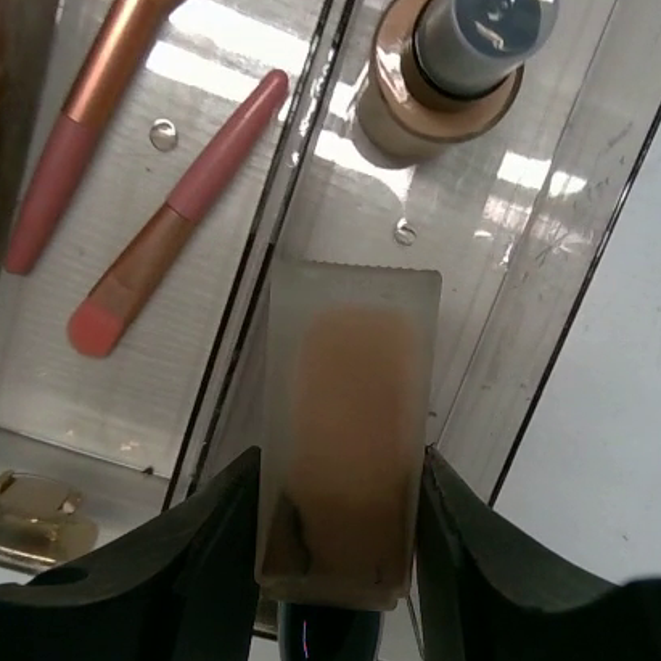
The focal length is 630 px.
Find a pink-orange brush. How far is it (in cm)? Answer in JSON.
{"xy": [127, 285], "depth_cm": 19.7}
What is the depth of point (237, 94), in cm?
18.9
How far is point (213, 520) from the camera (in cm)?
9.8
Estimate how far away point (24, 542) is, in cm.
17.6
